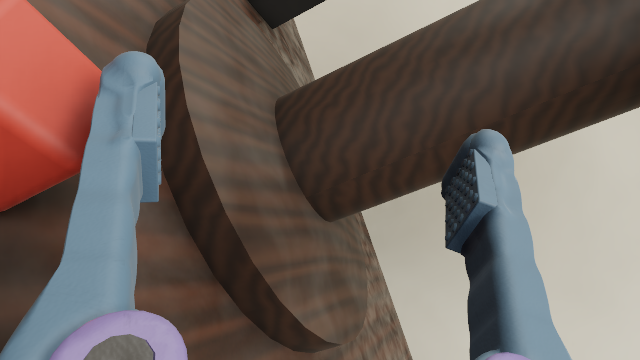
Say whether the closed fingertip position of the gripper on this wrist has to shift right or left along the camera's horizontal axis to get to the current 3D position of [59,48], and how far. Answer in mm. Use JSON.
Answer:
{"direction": "left", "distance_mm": 76}

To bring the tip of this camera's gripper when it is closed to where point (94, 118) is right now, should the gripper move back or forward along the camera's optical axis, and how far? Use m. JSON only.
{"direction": "back", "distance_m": 0.040}

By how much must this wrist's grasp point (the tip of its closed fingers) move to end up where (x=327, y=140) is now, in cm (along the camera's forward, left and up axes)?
(14.3, -0.6, 1.0)

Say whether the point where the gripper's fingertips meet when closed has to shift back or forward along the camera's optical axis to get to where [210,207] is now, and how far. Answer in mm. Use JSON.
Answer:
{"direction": "forward", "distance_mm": 65}

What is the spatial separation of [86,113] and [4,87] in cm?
2.2

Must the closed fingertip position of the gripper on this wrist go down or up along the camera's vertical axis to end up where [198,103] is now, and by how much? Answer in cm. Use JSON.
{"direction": "up", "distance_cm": 2.4}

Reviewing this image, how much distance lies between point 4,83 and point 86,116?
22 millimetres

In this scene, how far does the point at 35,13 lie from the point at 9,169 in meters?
0.05

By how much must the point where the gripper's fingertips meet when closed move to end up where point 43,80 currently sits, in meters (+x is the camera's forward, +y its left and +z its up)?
(-0.031, 0.074, 0.009)

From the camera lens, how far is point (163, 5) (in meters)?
0.28

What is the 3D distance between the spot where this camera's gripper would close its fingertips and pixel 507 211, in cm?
6.6

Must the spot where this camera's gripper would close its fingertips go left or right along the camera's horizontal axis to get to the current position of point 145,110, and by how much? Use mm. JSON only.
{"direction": "left", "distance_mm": 44}

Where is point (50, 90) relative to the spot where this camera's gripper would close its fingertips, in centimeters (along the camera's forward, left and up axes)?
(-3.0, 7.3, 0.6)

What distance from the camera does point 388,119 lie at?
0.27 metres

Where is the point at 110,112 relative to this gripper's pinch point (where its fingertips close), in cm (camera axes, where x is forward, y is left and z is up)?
(-3.8, 5.2, -0.1)

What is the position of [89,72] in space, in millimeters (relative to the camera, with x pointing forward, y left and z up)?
(121, 73, 34)

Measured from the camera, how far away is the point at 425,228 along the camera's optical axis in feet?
2.88

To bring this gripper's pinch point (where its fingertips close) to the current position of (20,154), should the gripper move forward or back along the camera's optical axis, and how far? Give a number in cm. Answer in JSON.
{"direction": "back", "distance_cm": 3.4}

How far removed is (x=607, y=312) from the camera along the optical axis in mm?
740

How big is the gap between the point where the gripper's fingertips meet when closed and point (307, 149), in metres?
0.15
